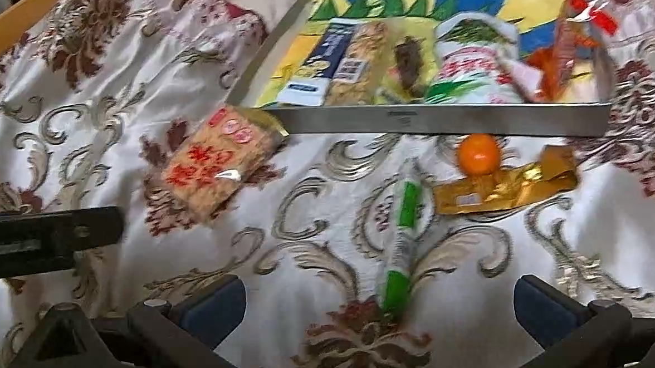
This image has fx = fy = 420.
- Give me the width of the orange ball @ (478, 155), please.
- 32 mm.
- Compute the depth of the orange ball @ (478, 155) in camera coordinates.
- 288 mm.
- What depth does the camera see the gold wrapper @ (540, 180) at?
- 253 mm.
